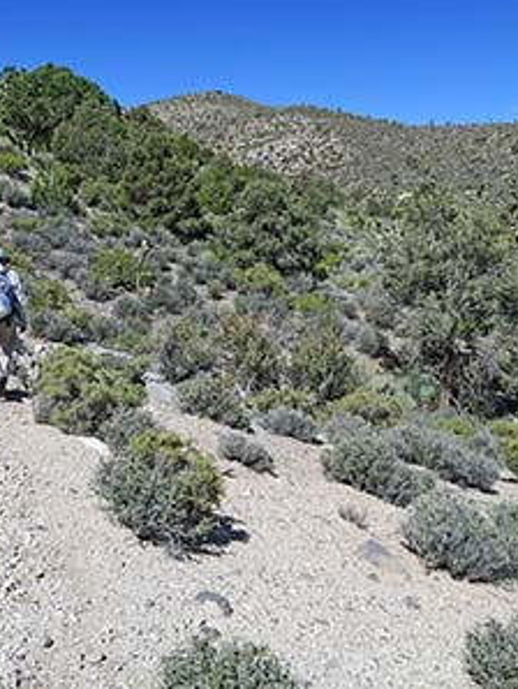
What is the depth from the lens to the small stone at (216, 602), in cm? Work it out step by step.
Edge pixels: (198, 592), (234, 611)
True size across the line of sight ~ 30.8 cm
Size in pixels = sqrt((234 - 198)**2 + (611 - 592)**2) = 41 px
Focal length ~ 720 px
Distance = focal length * true size / size in pixels = 720 * 30.8 / 41 = 540.9 cm
